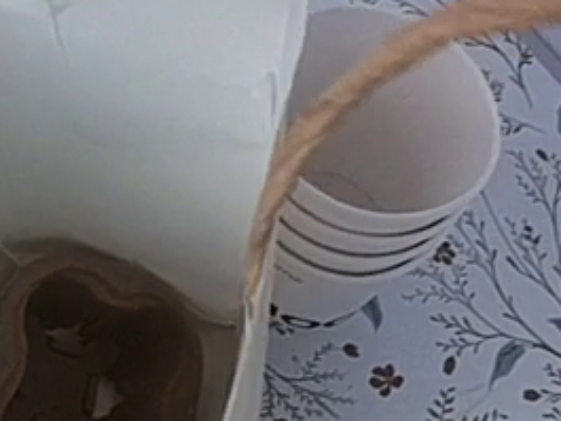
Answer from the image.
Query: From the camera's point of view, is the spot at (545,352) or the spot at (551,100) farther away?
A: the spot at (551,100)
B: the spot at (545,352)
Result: A
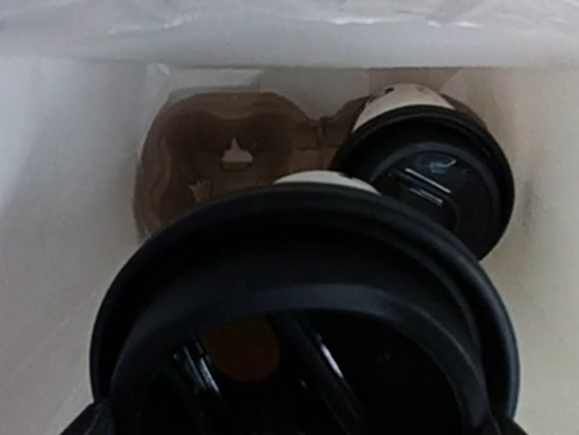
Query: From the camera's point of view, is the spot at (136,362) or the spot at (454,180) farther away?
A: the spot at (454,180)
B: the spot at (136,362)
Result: A
